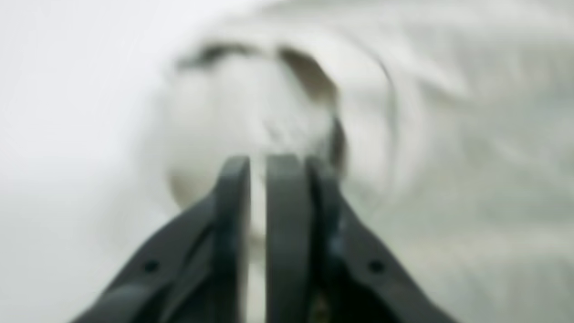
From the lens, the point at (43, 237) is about 22 centimeters away.
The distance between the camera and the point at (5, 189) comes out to 23 centimeters.
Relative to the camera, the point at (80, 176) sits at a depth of 23 centimeters.
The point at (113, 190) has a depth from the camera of 22 centimeters.
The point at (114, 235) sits 22 centimeters from the camera.
